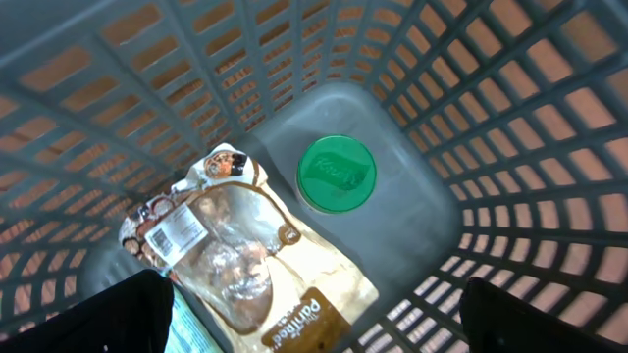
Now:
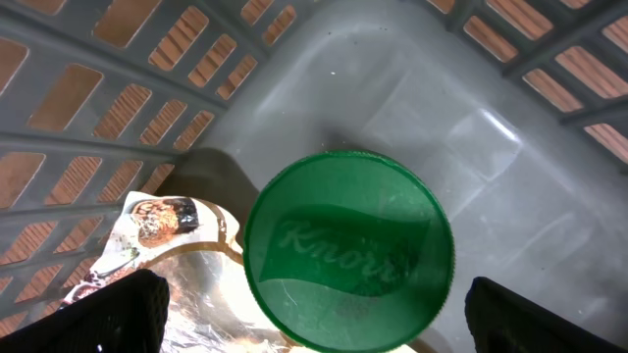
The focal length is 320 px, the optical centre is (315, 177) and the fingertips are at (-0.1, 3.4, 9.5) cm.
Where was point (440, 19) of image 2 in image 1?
[378, 102]
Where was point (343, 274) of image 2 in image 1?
[337, 180]
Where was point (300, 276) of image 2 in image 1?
[320, 178]
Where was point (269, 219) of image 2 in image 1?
[315, 153]
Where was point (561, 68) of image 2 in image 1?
[421, 131]
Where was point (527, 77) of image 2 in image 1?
[410, 134]
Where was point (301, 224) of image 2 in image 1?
[324, 158]
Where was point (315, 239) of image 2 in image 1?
[328, 165]
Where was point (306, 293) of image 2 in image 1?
[324, 183]
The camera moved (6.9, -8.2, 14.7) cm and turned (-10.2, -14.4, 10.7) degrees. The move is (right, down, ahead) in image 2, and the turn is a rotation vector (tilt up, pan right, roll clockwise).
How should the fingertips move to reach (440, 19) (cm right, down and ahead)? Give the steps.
In image 1: (378, 102)
Lens distortion: small, but the shift is too small to rely on once the turn is undone
Depth by eye: about 15.4 cm
Right of the camera = (x - centre x) * depth / focal length = (440 - 315) * 15.4 / 320 = 6.0 cm
Down from the camera = (y - centre y) * depth / focal length = (19 - 177) * 15.4 / 320 = -7.6 cm
From the fingertips = (right, down, depth) - fingertips = (6.0, -7.6, 15.4) - (-0.1, 3.4, 9.5) = (6.1, -11.0, 5.9) cm
If I closed now, would that point be between the fingertips? no
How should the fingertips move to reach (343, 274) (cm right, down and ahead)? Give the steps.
In image 1: (337, 180)
Lens distortion: small
Corrected for the turn = (337, 180) rotated by (10.2, 14.4, -10.7) degrees = (416, 109)
Parallax in y = 109 - 274 = -165 px
Pixels from centre = 109 - 177 = -68 px
Depth = (focal length * move down - pixels from centre * move ahead) / parallax = (320 * (-8.2) - (-68) * 14.7) / (-165) = (-2624 - (-999.6)) / (-165) = -1624.4 / (-165) = 9.8 cm
Right of the camera = (x - centre x) * depth / focal length = (343 - 315) * 9.8 / 320 = 0.9 cm
Down from the camera = (y - centre y) * depth / focal length = (274 - 177) * 9.8 / 320 = 3.0 cm
From the fingertips = (right, down, depth) - fingertips = (0.9, 3.0, 9.8) - (-0.1, 3.4, 9.5) = (1.0, -0.4, 0.3) cm
If I closed now, would that point be between the fingertips? yes
